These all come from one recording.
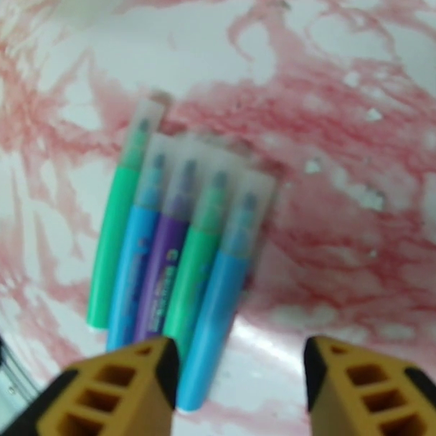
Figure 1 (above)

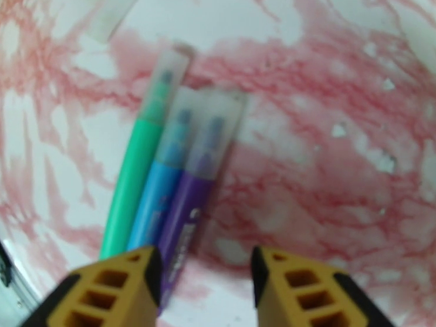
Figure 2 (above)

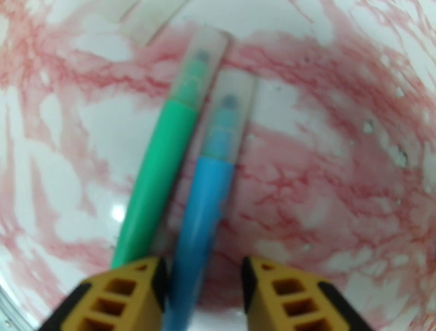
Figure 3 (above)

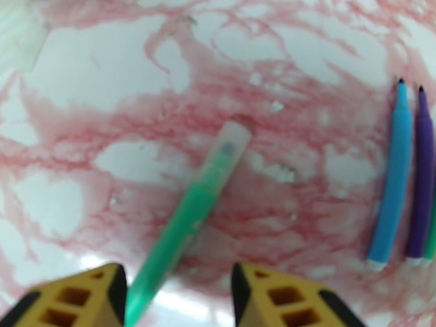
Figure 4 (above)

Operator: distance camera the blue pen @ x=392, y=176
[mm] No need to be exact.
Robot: The camera is separated from the blue pen @ x=392, y=176 by 111 mm.
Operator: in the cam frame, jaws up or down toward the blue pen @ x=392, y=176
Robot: For pointing at the blue pen @ x=392, y=176, the required shift in the wrist image is up.
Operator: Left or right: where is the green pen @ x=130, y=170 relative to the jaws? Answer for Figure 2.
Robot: Aligning the TCP with the green pen @ x=130, y=170 requires a shift to the left.
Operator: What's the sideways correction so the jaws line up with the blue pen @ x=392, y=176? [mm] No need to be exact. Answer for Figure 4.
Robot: With respect to the gripper tips, the lateral displacement of the blue pen @ x=392, y=176 is 123 mm right.
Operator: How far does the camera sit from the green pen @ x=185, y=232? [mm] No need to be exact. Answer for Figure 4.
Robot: The scene depth at the green pen @ x=185, y=232 is 124 mm.
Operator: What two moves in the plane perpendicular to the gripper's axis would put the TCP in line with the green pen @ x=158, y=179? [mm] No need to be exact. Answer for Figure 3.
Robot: Aligning the claw with the green pen @ x=158, y=179 in the gripper's frame takes 20 mm left and 38 mm up.
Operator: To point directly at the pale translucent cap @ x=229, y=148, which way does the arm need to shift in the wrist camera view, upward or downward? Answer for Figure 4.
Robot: As shown by the wrist cam, the gripper reaches the pale translucent cap @ x=229, y=148 in aim by moving up.
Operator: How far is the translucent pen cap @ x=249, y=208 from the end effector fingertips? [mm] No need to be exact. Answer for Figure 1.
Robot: The translucent pen cap @ x=249, y=208 lies roughly 60 mm from the fingertips.
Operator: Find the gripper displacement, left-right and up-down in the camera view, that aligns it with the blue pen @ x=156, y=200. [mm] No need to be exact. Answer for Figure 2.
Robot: The alignment correction needed for the blue pen @ x=156, y=200 in the gripper's own frame is 26 mm left and 10 mm up.
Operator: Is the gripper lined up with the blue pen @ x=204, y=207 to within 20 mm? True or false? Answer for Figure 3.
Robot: False.
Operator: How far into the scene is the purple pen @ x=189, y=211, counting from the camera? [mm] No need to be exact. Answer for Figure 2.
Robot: The depth of the purple pen @ x=189, y=211 is 104 mm.
